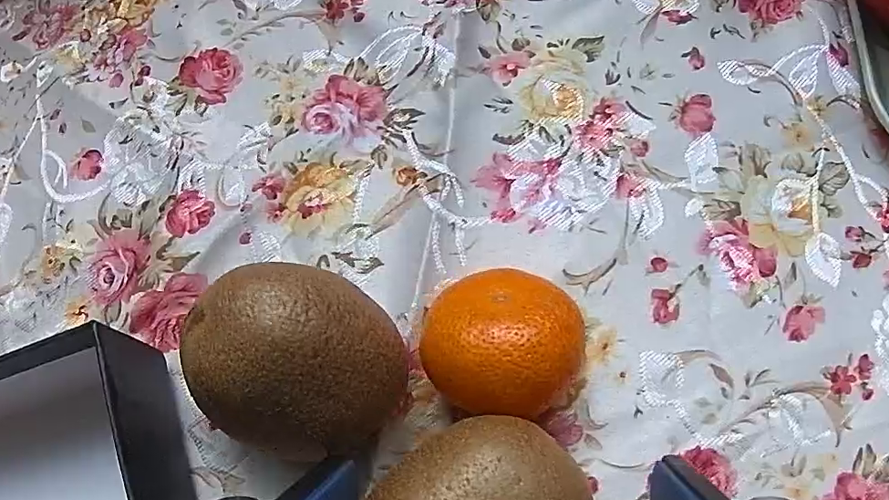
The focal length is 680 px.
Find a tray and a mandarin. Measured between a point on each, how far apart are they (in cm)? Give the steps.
Tray: pixel (882, 55), depth: about 20.5 cm
Mandarin: pixel (502, 338), depth: about 15.6 cm
Gap across the image: about 16.6 cm
Depth gap = 20.5 - 15.6 = 4.9 cm
Straight-line distance = sqrt(gap across the image^2 + depth gap^2) = sqrt(16.6^2 + 4.9^2) = 17.3 cm
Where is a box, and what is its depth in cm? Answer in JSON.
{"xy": [82, 433], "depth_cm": 17.2}
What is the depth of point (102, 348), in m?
0.14
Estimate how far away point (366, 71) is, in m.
0.21
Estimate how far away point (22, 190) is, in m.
0.20
